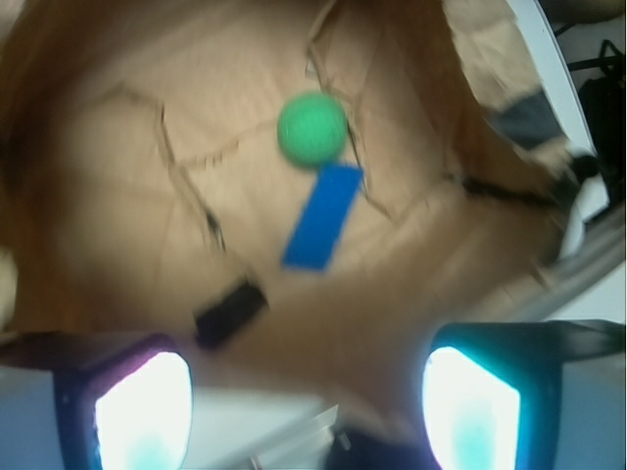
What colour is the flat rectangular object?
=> The flat rectangular object is blue.
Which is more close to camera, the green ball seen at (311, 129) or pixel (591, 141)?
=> green ball seen at (311, 129)
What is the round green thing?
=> A green ball
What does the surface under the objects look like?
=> It is a brown, creased surface that looks like crumpled paper.
